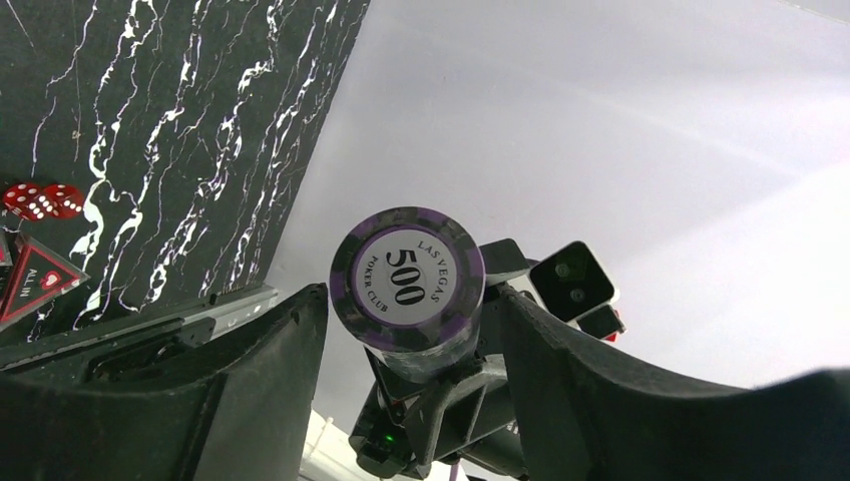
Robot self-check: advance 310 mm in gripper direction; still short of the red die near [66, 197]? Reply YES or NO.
NO
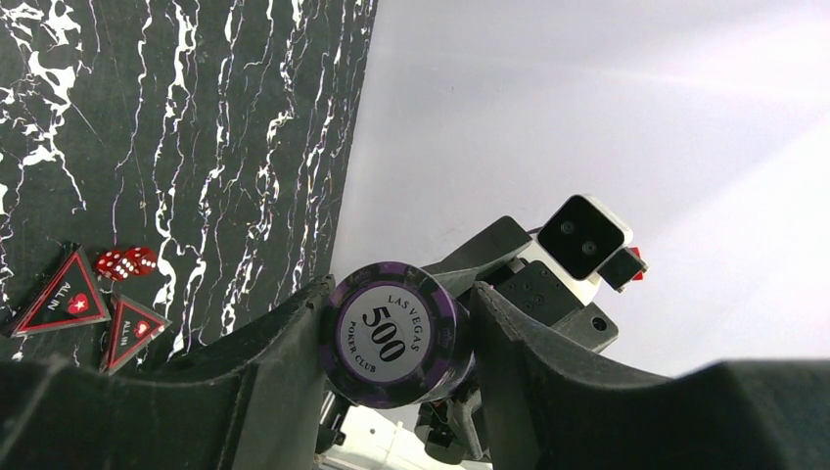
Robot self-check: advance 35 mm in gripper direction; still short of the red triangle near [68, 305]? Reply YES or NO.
YES
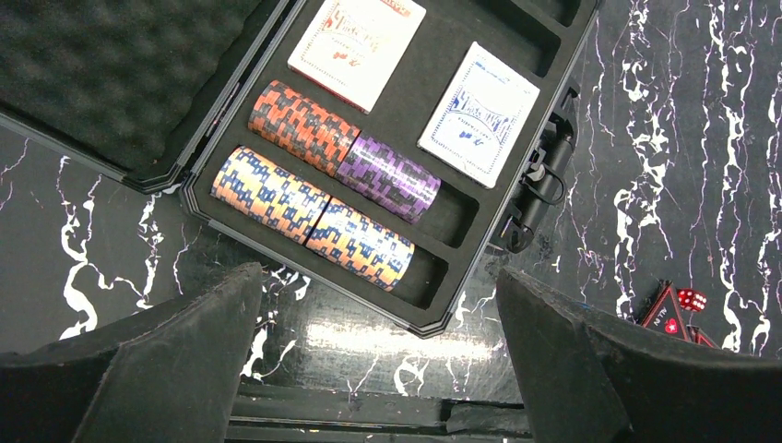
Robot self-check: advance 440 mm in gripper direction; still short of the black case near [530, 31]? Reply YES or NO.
NO
